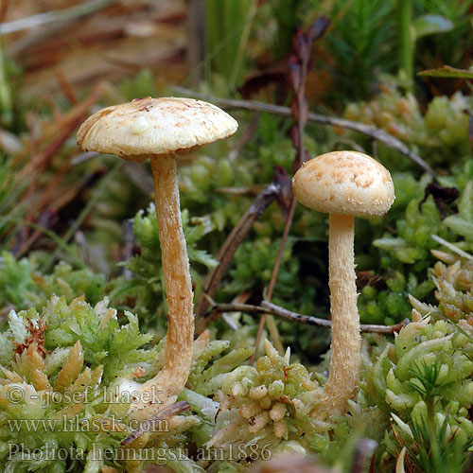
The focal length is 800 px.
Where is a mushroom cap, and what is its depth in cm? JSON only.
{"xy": [155, 127], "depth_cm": 13.0}
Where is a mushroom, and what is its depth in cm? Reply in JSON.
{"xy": [163, 146], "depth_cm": 12.9}
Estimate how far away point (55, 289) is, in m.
0.186
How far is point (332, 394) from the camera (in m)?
0.151
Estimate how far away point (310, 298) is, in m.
0.190
